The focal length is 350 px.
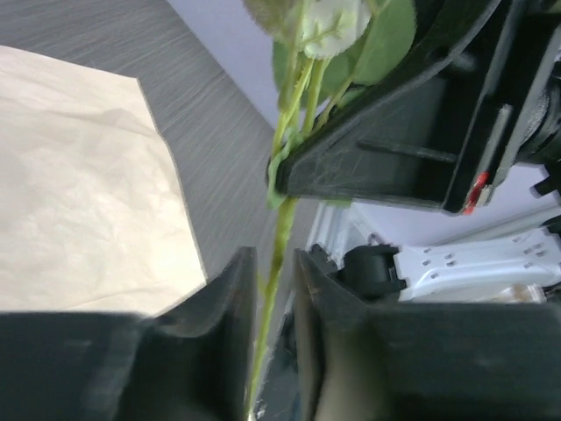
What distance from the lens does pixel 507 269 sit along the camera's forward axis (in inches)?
16.06

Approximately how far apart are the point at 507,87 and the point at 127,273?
0.33 meters

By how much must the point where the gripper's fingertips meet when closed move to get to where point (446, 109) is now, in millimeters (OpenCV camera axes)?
(76, -64, 1)

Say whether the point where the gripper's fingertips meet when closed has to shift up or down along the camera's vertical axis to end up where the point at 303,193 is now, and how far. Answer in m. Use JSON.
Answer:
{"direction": "up", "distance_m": 0.026}

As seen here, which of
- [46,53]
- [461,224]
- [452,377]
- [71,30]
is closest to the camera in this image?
[452,377]

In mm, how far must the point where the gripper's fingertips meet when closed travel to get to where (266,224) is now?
383

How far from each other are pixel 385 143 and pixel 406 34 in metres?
0.04

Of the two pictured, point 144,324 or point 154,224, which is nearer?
point 144,324

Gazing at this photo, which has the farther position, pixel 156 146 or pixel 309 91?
pixel 156 146

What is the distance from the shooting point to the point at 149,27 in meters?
0.51

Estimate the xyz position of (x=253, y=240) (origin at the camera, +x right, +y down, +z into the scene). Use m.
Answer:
(-0.040, 0.041, 0.496)

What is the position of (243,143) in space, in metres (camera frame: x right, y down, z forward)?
(-0.063, -0.114, 0.571)

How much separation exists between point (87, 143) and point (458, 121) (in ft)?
1.15

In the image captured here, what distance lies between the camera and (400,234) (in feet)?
2.63

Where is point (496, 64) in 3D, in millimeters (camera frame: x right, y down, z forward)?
(89, -61, 140)

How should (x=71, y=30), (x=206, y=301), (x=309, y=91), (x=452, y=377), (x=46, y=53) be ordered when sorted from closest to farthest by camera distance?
(x=452, y=377), (x=206, y=301), (x=309, y=91), (x=46, y=53), (x=71, y=30)

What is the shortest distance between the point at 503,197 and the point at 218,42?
0.63 meters

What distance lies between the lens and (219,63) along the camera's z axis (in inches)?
24.15

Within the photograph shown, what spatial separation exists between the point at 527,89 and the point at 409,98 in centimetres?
5.0

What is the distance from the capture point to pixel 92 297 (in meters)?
0.30

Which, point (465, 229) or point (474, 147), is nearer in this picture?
point (474, 147)

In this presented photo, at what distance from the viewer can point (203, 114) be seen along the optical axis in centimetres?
52.4

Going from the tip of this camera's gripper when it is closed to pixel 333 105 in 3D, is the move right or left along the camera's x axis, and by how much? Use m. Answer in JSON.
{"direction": "right", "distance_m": 0.024}

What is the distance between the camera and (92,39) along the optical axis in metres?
0.42

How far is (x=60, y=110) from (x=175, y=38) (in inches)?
10.63

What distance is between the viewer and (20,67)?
33.8 cm

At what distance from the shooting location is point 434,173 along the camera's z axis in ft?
0.52
